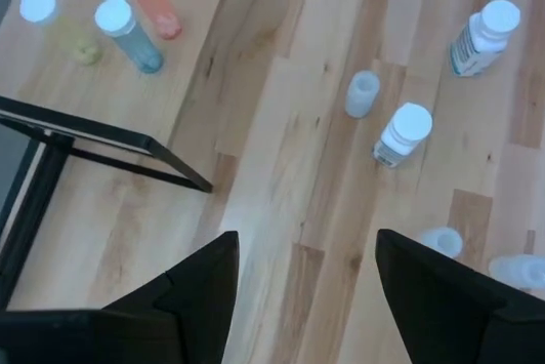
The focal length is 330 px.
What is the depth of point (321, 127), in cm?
42.8
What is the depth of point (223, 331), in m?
0.088
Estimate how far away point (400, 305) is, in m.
0.090
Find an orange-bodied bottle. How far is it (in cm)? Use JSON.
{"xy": [163, 15], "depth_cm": 27.9}
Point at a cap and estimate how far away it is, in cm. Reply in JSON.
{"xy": [115, 16], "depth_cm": 23.6}
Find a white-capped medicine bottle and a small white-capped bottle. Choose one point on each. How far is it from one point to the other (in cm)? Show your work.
White-capped medicine bottle: at (479, 45), depth ≈ 37.2 cm
Small white-capped bottle: at (363, 90), depth ≈ 37.1 cm
Difference across the image ≈ 14.3 cm
Depth difference = 37.2 - 37.1 = 0.1 cm
Straight-line distance = √(difference across the image² + depth difference²) = √(14.3² + 0.1²) = 14.3 cm
